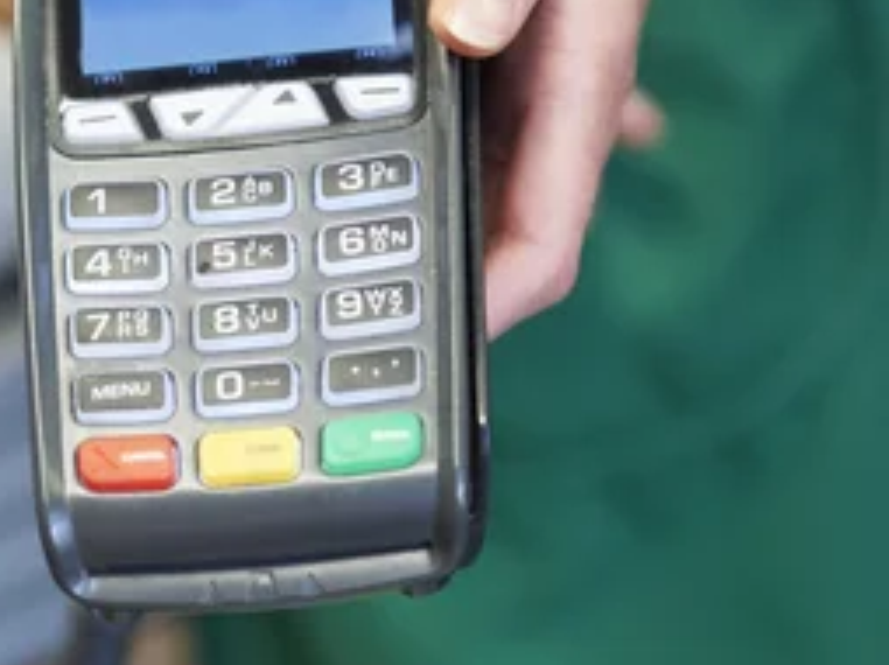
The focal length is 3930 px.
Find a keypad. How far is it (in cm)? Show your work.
Position in the image: (246, 295)
Edge pixels: (208, 488), (285, 82)
Size in pixels = sqrt((285 - 208)**2 + (488 - 82)**2) = 413 px
True size ~ 7.1 cm
Distance from the camera = focal length * true size / size in pixels = 3930 * 7.1 / 413 = 67.6 cm
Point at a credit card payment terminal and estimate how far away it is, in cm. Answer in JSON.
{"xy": [246, 211], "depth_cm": 68.5}
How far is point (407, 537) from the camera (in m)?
0.667
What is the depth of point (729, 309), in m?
0.921
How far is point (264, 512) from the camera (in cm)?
66.8
